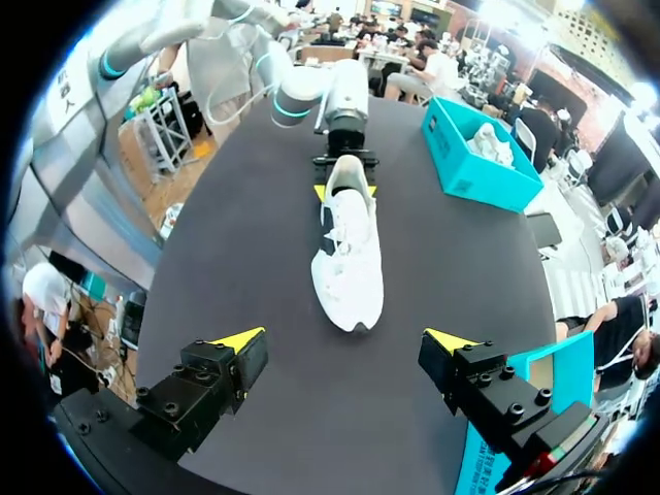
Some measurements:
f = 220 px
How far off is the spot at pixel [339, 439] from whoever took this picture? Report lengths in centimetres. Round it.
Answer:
24
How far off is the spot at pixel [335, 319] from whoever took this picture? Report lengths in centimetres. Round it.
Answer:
29
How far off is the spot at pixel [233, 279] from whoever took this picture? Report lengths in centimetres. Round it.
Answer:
35
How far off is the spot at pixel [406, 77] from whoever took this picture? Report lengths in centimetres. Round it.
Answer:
166
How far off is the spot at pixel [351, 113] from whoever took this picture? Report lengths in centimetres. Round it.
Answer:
37
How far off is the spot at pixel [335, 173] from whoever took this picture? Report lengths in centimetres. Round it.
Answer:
36
